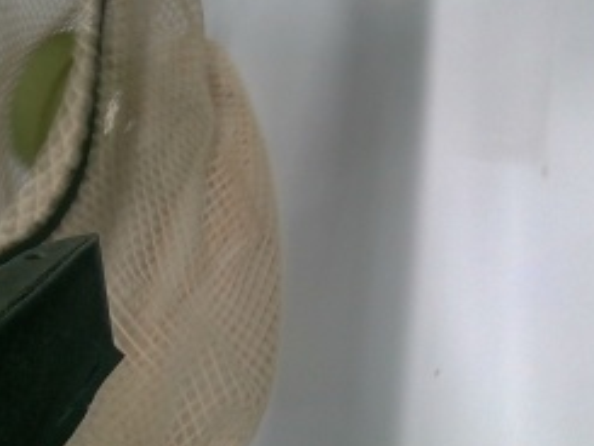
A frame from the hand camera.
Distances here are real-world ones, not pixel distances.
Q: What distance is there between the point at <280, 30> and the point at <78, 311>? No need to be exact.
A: Approximately 29 cm.
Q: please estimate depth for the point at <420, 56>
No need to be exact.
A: Maybe 30 cm.
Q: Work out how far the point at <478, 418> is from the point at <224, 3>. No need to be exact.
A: Roughly 30 cm.
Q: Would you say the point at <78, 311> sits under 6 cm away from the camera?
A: no
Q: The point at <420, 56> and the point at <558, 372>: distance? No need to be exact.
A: The distance is about 18 cm.
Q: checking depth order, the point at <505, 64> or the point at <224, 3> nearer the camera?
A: The point at <505, 64>, I think.
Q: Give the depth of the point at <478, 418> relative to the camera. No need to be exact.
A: 22 cm or so.
